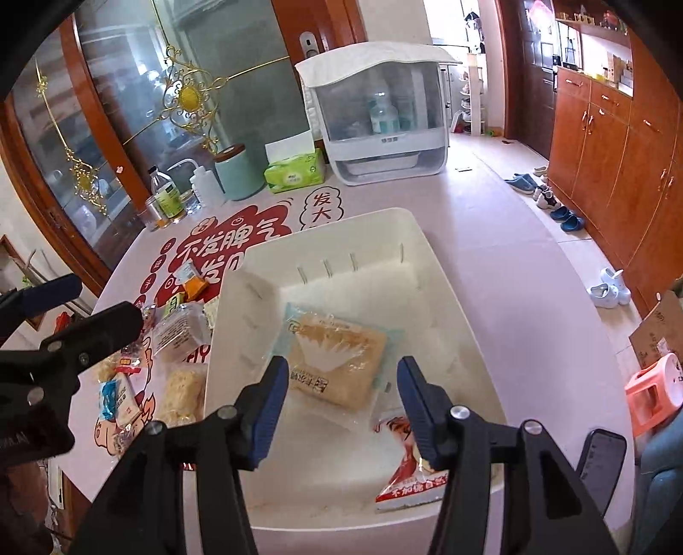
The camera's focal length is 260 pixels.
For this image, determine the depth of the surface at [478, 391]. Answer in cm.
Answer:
The surface at [478, 391] sits about 18.5 cm away.
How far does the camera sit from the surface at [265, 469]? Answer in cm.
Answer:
I'd estimate 22.6 cm.
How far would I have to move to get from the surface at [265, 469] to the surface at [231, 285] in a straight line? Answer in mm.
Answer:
Best guess: 223 mm.
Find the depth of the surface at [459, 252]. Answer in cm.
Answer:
Estimated at 35.7 cm.
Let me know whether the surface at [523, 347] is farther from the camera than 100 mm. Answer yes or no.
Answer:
Yes
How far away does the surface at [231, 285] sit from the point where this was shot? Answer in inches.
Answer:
12.1 in, roughly.
